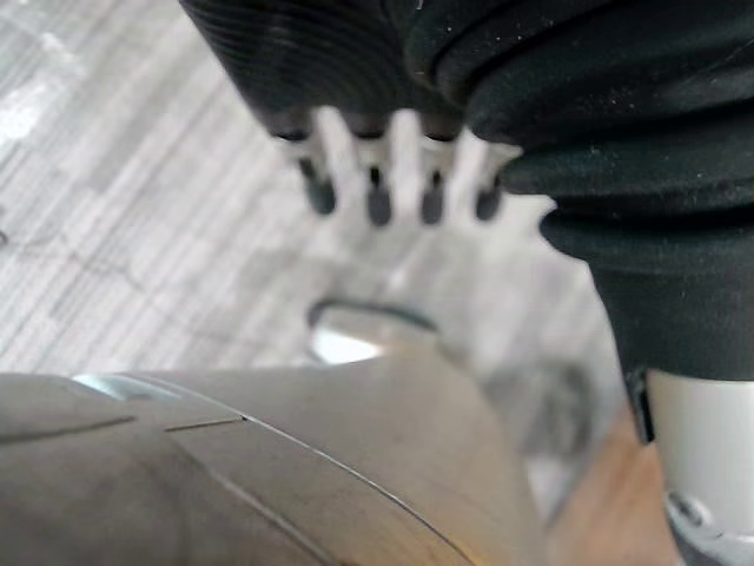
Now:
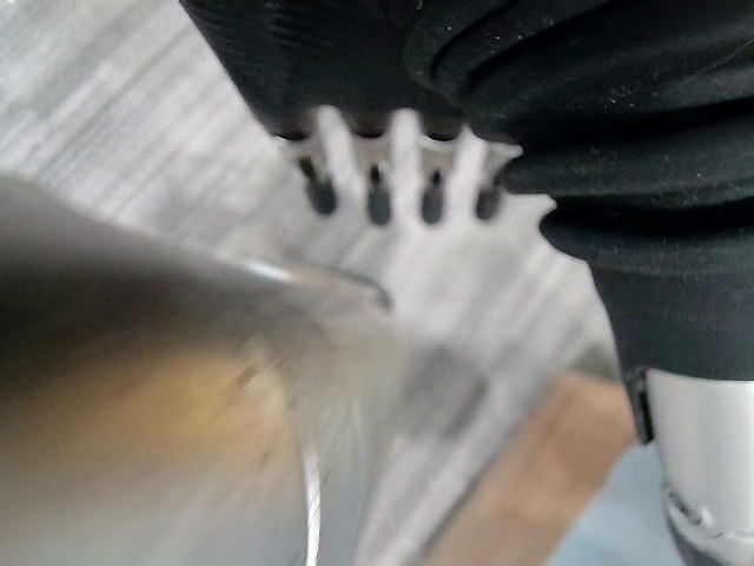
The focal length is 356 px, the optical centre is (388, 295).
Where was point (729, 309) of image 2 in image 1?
on the gripper
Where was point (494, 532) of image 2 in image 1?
out of view
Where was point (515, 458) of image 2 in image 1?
[596, 491]
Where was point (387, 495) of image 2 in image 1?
hidden
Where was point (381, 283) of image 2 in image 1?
[425, 311]
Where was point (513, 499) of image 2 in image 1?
[598, 541]
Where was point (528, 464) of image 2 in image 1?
[613, 499]
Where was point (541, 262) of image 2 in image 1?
hidden
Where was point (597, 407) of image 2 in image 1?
hidden
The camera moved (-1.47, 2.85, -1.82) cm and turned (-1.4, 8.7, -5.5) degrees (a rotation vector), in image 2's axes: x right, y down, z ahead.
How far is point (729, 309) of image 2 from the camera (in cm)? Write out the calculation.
In image 1: it moves with the camera, so can't triangulate
Depth by eye ≈ 6.4 cm
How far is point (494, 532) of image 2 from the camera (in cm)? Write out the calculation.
In image 1: out of view, so can't triangulate
Depth by eye ≈ 49.8 cm
